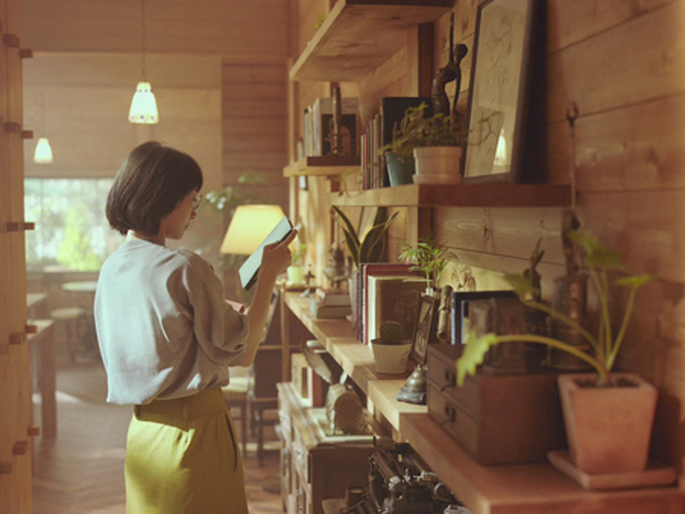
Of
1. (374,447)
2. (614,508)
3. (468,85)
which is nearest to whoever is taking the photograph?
(614,508)

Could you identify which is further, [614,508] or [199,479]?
[199,479]

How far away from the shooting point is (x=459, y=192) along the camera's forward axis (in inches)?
49.7

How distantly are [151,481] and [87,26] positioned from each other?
3787 millimetres

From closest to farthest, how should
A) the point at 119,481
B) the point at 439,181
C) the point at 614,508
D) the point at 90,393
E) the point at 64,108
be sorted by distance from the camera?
the point at 614,508
the point at 439,181
the point at 119,481
the point at 90,393
the point at 64,108

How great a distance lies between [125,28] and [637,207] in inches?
173

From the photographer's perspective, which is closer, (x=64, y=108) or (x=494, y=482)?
(x=494, y=482)

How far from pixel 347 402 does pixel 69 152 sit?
6556mm

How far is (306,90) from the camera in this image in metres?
4.72

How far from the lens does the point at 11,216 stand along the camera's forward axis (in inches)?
103

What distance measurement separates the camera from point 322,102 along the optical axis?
9.36 ft

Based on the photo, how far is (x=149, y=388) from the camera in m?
1.77

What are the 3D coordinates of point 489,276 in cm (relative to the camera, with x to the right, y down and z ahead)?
(34, 4, 166)

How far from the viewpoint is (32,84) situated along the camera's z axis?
25.7 feet

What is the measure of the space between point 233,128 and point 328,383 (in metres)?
3.78

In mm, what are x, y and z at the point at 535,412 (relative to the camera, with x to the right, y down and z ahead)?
(285, 231, 1071)

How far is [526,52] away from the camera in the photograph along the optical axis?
1.37 metres

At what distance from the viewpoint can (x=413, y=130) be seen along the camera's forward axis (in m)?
1.47

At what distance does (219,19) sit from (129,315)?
3604mm

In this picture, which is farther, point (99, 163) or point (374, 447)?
point (99, 163)

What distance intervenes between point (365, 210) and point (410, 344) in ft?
4.16

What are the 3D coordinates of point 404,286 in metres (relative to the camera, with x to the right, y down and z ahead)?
(0.16, 0.08, 1.89)

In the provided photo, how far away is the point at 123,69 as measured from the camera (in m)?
7.87
